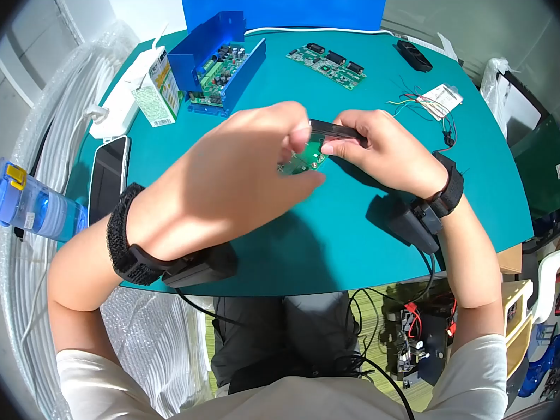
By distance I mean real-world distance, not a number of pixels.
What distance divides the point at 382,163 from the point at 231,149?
151 millimetres

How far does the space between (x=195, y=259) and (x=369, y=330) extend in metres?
1.048

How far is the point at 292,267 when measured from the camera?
22.5 centimetres

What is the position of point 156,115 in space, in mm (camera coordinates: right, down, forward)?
(-181, -137, 257)

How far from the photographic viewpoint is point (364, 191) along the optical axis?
10.06 inches

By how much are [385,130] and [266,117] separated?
4.88 inches

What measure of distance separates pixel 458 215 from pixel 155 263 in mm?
276

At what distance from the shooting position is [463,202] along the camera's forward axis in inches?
7.03

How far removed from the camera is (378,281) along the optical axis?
0.225m

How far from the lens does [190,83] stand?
0.233 metres

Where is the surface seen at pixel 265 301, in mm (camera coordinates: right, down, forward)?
(-35, 206, 459)

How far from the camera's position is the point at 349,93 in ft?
1.000

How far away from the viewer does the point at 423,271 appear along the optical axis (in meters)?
0.230

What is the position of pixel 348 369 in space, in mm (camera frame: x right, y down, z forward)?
(162, 390, 405)

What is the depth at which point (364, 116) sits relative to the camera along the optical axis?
0.189 m

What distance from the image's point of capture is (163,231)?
0.101 m

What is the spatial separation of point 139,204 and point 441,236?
0.297 meters

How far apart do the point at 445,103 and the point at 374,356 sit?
1.134 metres
